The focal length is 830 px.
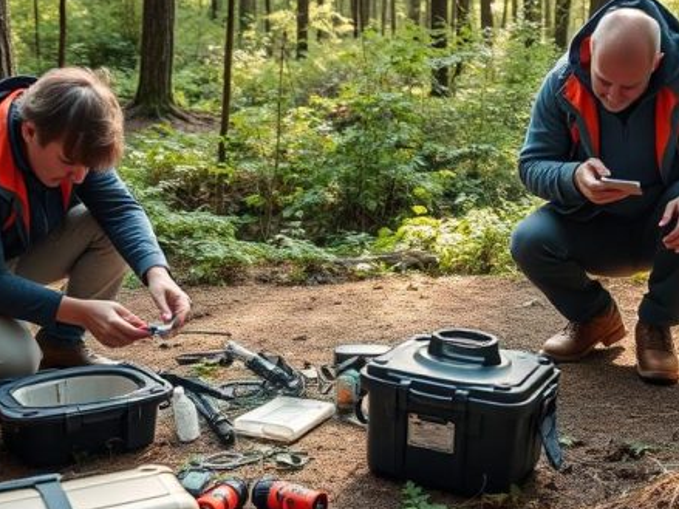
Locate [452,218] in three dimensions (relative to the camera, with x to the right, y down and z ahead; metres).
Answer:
(1.08, -0.33, 7.78)

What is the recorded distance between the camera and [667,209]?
11.6ft

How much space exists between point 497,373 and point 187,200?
21.3 ft

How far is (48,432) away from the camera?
119 inches

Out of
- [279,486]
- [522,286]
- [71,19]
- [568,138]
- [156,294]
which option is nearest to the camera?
[279,486]

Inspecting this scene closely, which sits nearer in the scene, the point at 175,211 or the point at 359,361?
the point at 359,361

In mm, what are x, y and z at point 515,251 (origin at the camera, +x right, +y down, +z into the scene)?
(915, -16, 4211)

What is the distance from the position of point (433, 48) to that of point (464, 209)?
11.2 ft

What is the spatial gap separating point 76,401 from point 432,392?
1427 mm

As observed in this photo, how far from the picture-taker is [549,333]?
191 inches

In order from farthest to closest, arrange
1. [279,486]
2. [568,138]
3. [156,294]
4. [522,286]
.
[522,286]
[568,138]
[156,294]
[279,486]

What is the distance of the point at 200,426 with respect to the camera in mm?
3453

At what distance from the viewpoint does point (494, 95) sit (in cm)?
996

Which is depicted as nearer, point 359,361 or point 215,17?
point 359,361

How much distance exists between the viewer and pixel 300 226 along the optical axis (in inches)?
325

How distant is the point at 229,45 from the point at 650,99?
5.47 m

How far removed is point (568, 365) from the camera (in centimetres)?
414

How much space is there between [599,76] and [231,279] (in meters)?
3.63

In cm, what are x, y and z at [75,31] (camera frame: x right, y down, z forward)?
(-612, -526, 2092)

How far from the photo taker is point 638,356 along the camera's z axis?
389 cm

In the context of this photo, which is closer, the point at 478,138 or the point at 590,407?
the point at 590,407

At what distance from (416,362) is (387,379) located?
13 cm

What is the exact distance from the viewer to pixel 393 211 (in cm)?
854
